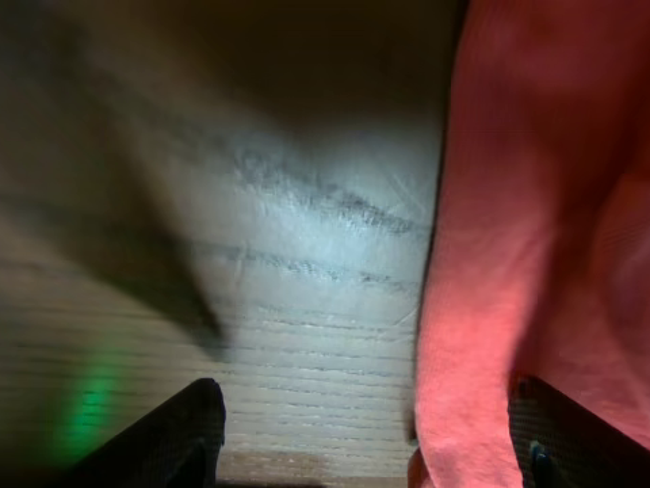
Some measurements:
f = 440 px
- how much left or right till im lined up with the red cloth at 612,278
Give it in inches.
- Right: 1.9 inches
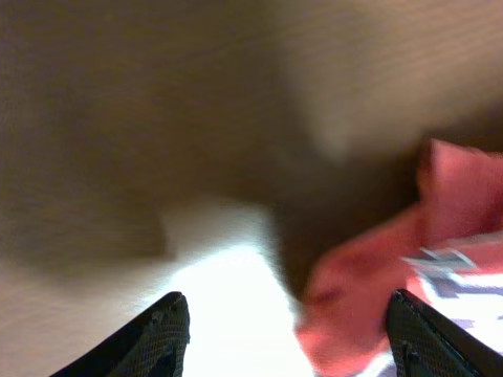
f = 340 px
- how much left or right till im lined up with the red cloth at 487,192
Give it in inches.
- Right: 2.8 inches
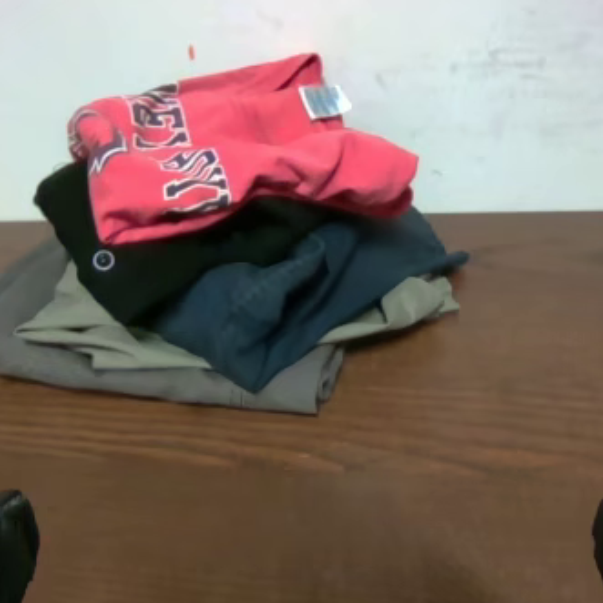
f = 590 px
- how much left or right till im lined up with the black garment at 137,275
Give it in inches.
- Left: 4.3 inches
